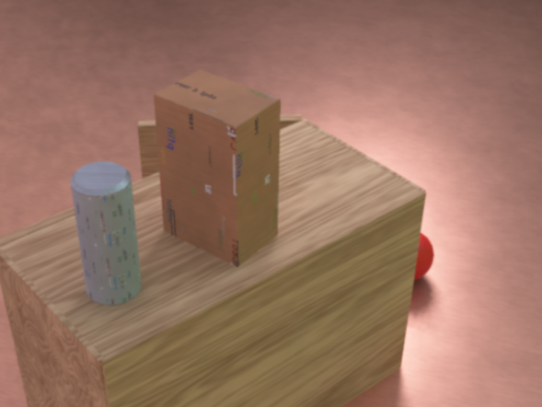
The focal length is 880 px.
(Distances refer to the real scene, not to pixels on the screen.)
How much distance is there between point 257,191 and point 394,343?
0.362m

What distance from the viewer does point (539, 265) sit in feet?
4.404

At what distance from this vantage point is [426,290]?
1.292 m

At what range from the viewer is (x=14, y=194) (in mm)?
1478

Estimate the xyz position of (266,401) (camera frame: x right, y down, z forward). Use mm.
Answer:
(-5, 222, 984)

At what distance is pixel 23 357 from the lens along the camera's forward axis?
3.216 ft

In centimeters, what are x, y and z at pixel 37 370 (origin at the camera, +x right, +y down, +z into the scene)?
(-25.4, 18.1, 95.5)

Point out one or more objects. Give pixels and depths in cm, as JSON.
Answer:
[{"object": "can", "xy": [107, 232], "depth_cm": 78.5}, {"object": "box", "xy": [218, 165], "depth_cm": 83.2}]

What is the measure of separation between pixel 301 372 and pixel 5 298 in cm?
33.8

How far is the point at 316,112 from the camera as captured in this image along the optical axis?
5.637 ft

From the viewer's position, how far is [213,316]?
85.1 cm

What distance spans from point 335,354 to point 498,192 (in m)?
0.593

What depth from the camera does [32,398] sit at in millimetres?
1017

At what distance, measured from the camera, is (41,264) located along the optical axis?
2.914 ft
